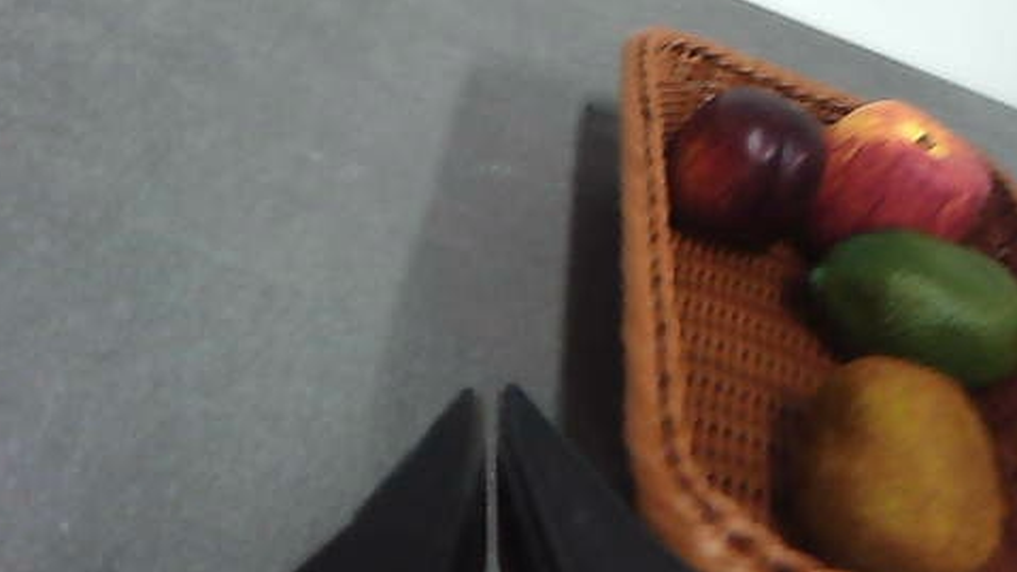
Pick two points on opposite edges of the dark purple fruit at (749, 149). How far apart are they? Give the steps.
Actual size ≈ 6.3 cm
Edge pixels: (727, 241), (765, 90)
Size in pixels = √((765 - 727)² + (241 - 90)²) = 156 px
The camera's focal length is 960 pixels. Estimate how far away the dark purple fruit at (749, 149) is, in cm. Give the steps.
Distance from the camera = focal length × actual size / size in pixels = 960 × 6.3 / 156 = 38.8 cm
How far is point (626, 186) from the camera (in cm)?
32.7
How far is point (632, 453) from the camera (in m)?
0.230
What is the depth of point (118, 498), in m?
0.234
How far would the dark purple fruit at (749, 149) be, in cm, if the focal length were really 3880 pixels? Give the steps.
Distance from the camera = focal length × actual size / size in pixels = 3880 × 6.3 / 156 = 156.7 cm
